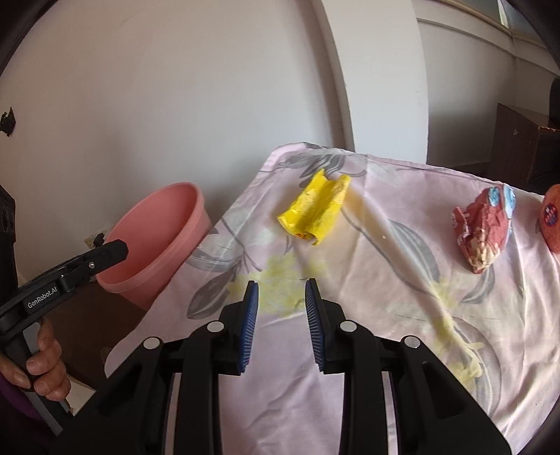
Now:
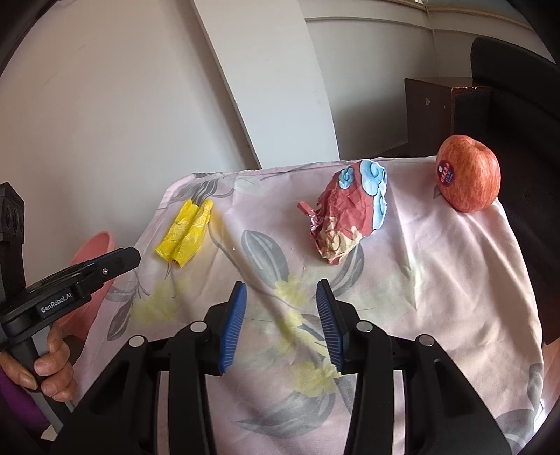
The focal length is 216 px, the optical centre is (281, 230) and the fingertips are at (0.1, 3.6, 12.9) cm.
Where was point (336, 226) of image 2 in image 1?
[486, 239]
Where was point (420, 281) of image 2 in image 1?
[527, 301]
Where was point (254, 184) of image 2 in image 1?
[388, 172]
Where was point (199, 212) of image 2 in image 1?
[337, 187]
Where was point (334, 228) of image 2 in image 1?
[485, 241]
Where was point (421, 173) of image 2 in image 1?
[528, 207]
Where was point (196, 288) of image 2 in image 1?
[336, 273]
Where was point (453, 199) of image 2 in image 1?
[550, 238]
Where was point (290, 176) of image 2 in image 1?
[424, 175]
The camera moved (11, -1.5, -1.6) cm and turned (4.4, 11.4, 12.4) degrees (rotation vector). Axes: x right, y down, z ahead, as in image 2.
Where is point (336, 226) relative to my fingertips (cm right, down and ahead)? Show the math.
In image 1: (486, 239)
Lens distortion: too large to triangulate
Estimated depth: about 18.1 cm
Right of the camera = (x - centre x) * depth / focal length = (336 - 281) * 18.1 / 216 = 4.6 cm
Down from the camera = (y - centre y) * depth / focal length = (226 - 230) * 18.1 / 216 = -0.3 cm
Offset = (right, down, depth) - fingertips = (4.6, -0.3, 18.1) - (0.1, 3.6, 12.9) = (4.5, -3.9, 5.2) cm
Between the fingers? no
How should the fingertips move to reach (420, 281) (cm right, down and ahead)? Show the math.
In image 1: (527, 301)
Lens distortion: too large to triangulate
Estimated depth: about 14.6 cm
Right of the camera: about 11.4 cm
Down from the camera: about 4.1 cm
Offset = (right, down, depth) - fingertips = (11.4, 4.1, 14.6) - (0.1, 3.6, 12.9) = (11.3, 0.5, 1.7) cm
Between the fingers? no
